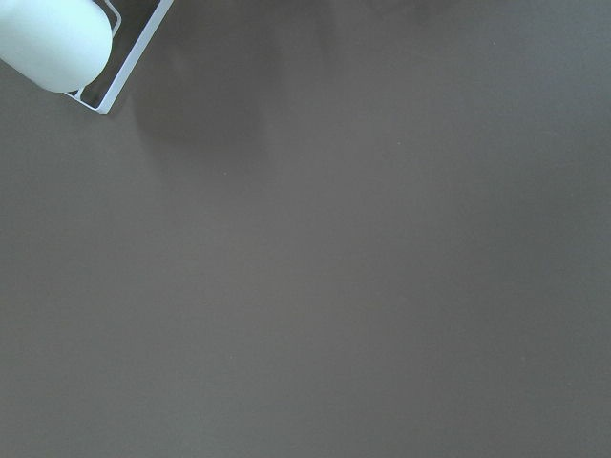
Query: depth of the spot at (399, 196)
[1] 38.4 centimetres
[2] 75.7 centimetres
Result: 1
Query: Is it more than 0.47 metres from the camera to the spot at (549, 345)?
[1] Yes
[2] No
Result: 2
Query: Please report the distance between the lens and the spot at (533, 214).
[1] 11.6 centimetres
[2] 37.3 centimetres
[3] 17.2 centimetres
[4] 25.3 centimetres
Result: 2
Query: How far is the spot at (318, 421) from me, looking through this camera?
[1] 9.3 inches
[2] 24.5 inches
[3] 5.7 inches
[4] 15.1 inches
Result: 4
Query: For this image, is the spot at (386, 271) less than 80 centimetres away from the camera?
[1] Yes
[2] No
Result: 1
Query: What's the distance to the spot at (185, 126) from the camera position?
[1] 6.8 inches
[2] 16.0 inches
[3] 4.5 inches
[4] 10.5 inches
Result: 2
